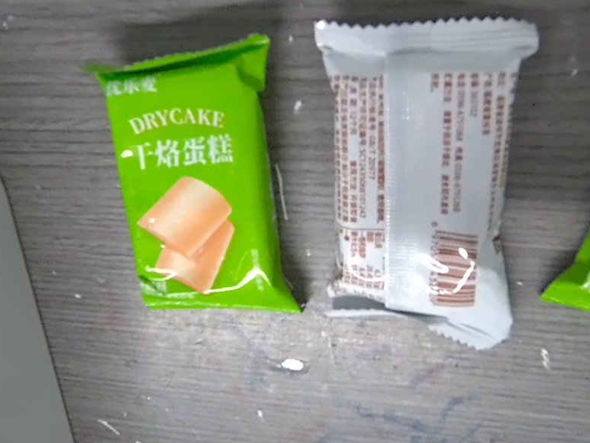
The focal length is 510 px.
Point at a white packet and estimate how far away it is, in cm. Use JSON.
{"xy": [421, 77], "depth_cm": 12.6}
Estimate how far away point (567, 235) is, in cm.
14.5
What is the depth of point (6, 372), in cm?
16.9
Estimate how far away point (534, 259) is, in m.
0.149
